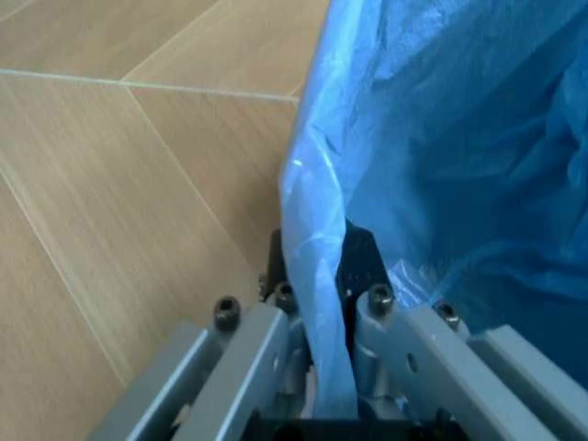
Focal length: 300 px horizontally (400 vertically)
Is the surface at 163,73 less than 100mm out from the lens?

No.

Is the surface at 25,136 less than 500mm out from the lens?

Yes.

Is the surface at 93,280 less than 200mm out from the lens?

No.

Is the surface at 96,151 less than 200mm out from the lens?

No.

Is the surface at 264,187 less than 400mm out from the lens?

Yes.

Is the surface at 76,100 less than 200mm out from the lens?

No.

